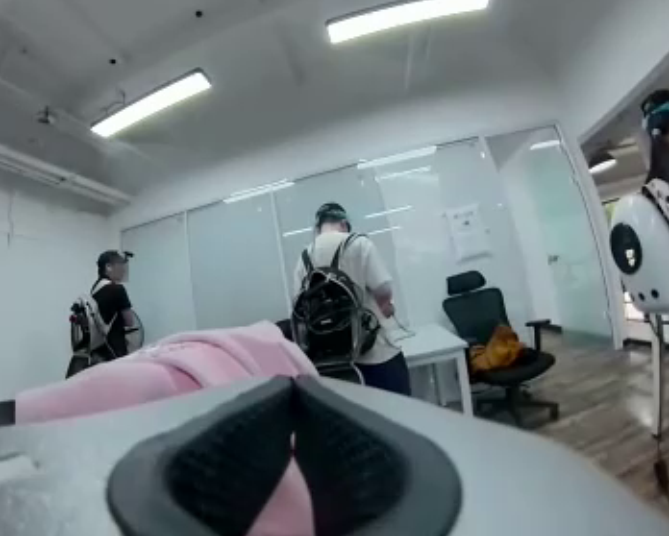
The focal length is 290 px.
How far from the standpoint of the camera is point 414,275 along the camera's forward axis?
2661mm

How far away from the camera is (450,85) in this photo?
2.714m

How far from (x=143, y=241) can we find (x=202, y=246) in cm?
95.0

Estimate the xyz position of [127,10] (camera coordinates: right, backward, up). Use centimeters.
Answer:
(-177.2, -155.7, 225.0)

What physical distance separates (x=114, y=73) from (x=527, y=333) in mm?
4917

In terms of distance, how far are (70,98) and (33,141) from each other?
68.1cm

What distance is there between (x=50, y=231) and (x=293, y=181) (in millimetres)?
2943

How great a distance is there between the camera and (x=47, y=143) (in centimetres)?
229.5

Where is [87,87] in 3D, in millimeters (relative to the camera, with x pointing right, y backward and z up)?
(-2747, -2164, 1990)

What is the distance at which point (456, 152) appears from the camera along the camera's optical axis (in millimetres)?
2679

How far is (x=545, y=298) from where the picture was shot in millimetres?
2560

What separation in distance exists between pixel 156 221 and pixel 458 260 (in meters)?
3.425

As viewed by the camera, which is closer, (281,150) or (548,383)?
(548,383)

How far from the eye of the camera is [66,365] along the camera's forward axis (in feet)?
7.778

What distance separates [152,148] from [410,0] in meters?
3.476

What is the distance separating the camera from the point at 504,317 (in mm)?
2247

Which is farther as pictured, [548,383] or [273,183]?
[273,183]

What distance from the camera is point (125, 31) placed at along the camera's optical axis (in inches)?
68.92

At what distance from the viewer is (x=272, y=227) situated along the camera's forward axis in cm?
292.2

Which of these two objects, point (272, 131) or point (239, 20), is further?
point (272, 131)

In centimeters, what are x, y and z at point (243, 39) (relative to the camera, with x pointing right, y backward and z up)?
(-83.8, -219.5, 220.9)
